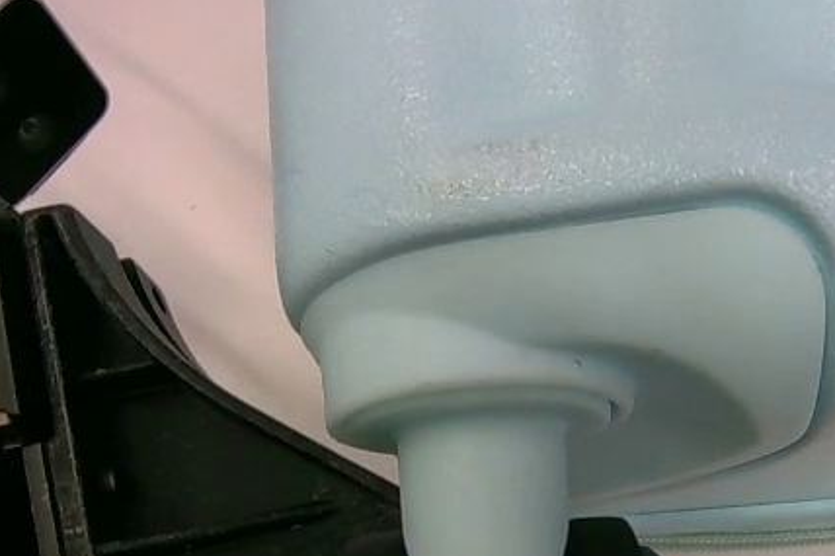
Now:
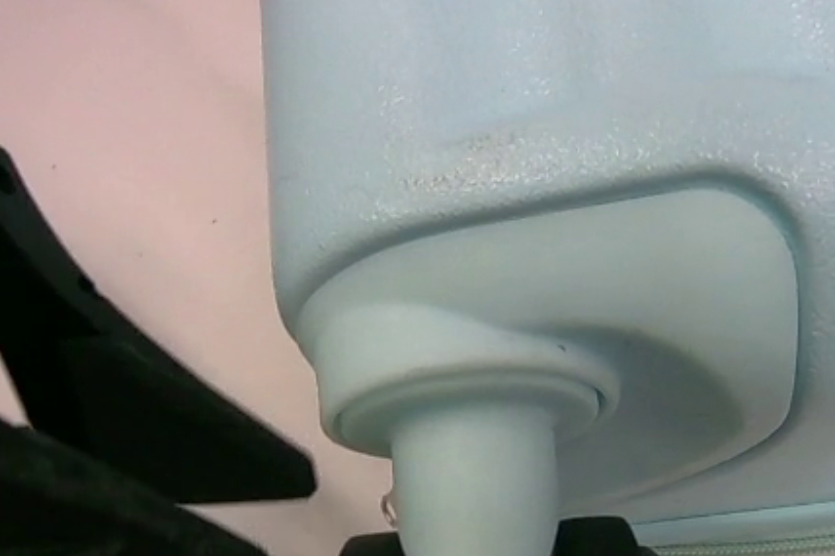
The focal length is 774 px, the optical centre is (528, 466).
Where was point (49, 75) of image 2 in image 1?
hidden
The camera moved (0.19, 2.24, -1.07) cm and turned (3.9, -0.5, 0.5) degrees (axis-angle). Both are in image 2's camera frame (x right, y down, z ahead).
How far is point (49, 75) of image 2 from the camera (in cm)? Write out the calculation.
In image 1: hidden, so can't triangulate
Depth ≈ 46.7 cm
